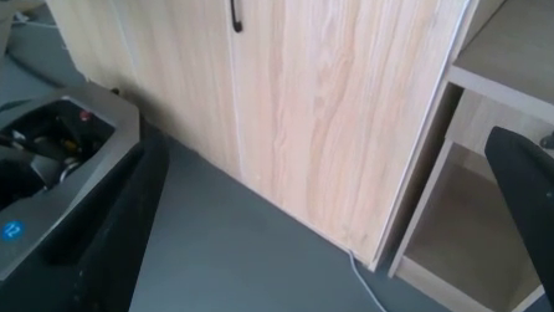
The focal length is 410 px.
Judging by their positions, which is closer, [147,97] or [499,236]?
[499,236]

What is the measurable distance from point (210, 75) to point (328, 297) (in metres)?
0.62

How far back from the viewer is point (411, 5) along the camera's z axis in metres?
0.56

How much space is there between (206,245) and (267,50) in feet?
1.94

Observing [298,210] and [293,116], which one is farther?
[298,210]

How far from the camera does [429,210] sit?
92.2 cm

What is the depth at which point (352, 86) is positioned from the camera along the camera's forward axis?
70.9 cm

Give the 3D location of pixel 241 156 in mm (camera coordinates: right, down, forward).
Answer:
(-92, 3, 1080)

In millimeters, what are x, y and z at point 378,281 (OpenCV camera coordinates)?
(266, 330, 1050)

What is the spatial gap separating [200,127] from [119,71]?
32.9 cm

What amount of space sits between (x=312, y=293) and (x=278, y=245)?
0.525 feet

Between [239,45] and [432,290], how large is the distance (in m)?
0.74

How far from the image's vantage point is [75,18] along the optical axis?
1.20m

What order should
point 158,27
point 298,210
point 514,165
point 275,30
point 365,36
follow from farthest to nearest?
point 298,210 → point 158,27 → point 275,30 → point 365,36 → point 514,165

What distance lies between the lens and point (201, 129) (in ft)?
3.68

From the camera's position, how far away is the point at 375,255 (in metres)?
0.98

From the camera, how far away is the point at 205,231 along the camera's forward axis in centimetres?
115.0

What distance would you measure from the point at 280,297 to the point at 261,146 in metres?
0.39

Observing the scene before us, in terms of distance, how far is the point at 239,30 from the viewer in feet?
2.58

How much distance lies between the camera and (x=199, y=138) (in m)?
1.17

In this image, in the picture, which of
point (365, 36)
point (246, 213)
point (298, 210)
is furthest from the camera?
point (246, 213)

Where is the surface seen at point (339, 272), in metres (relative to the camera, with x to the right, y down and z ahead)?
(0.167, 0.311, 1.065)

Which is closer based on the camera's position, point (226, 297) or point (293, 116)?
point (293, 116)
